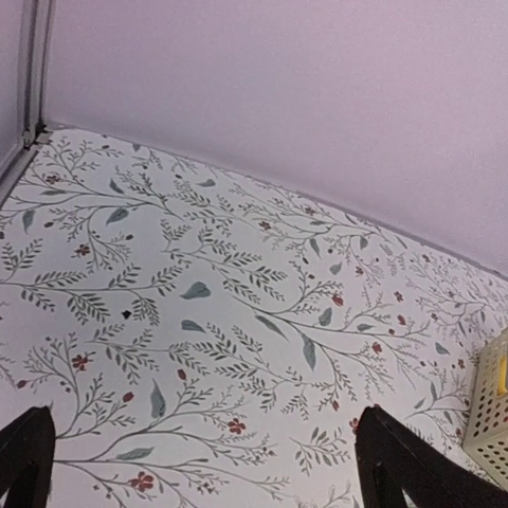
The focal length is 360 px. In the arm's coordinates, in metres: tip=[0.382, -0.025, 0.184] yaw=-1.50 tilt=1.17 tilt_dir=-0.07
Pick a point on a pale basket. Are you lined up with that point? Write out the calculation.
Pale basket: at (493, 441)
Going straight down, the gripper lands at: (127, 473)
Error right in the image ≈ 0.388 m
Error up in the image ≈ -0.009 m (measured in the arm's xy plane; from this camera angle, the point appears above the landing spot)
Image right, in the arm's axes = (cos(yaw), sin(yaw)) = (cos(-1.50), sin(-1.50)) = (0.071, -0.997)
Image up, in the arm's axes = (-sin(yaw), cos(yaw)) = (0.997, 0.071)
Move = error right * image right + error up * image up = 0.388 * (0.071, -0.997) + (-0.009) * (0.997, 0.071) = (0.019, -0.387) m
Goal = tip + move = (0.382, -0.025) + (0.019, -0.387) = (0.401, -0.412) m
Distance to move = sqrt(0.019^2 + (-0.387)^2) = 0.387 m
Lined up (within 0.02 m)? 0.387 >= 0.02, so no
